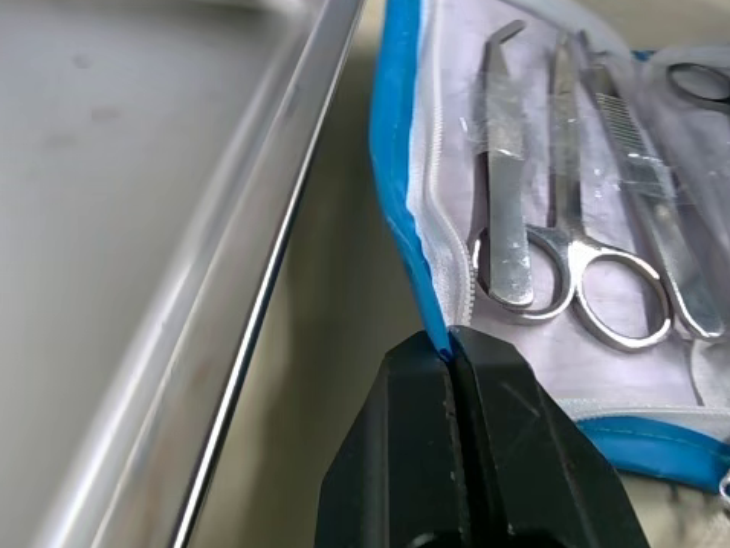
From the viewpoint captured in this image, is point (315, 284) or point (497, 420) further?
point (315, 284)

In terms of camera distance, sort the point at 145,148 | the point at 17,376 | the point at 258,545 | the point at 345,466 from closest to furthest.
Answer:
the point at 345,466 → the point at 258,545 → the point at 17,376 → the point at 145,148

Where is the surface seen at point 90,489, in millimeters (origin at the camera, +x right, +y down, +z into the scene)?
(-46, 36, 102)

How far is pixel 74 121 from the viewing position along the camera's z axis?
18.3cm

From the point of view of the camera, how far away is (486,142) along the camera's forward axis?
0.493ft

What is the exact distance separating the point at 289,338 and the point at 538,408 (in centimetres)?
6.9

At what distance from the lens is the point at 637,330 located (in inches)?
4.94

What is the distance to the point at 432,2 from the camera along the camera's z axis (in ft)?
0.578

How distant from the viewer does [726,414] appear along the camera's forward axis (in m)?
0.111

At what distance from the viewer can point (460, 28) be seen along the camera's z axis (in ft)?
0.591

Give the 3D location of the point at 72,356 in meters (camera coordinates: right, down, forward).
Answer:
(-0.061, 0.017, 0.126)

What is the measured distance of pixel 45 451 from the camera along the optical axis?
11.2cm

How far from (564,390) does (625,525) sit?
5.8cm

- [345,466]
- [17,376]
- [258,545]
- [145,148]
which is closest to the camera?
[345,466]

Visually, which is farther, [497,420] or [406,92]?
[406,92]

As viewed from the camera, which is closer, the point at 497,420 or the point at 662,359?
the point at 497,420

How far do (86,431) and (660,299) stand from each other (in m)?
0.121

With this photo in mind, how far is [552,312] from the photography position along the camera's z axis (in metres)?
0.122

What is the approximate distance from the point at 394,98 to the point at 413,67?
0.017 m

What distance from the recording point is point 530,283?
0.408 feet

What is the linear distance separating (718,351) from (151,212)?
0.136 meters

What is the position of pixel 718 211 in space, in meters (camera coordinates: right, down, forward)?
(0.088, -0.016, 0.146)

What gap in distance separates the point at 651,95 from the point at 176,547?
0.584 feet
